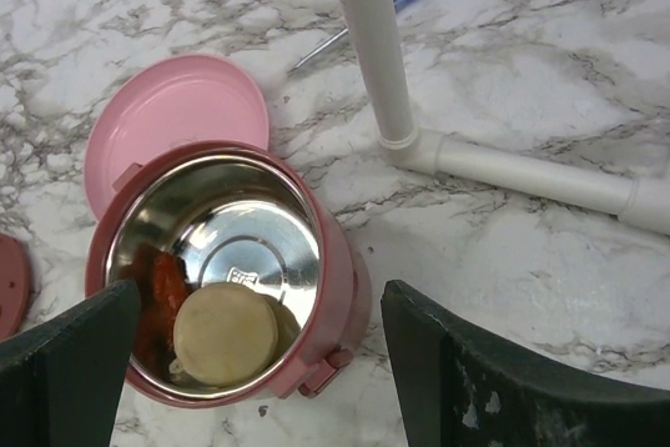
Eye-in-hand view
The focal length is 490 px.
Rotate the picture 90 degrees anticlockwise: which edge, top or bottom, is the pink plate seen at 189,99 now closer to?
bottom
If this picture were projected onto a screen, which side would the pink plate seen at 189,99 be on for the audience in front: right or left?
left
